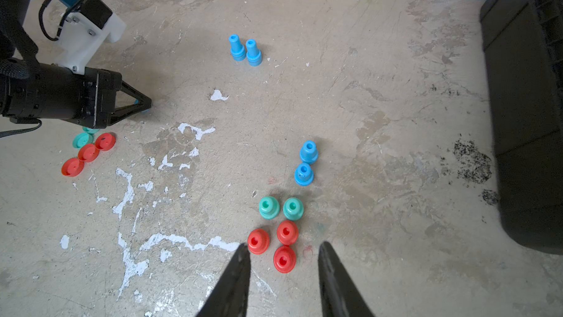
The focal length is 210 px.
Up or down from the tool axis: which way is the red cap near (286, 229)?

Down.

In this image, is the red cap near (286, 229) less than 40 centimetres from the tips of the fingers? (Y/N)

Y.

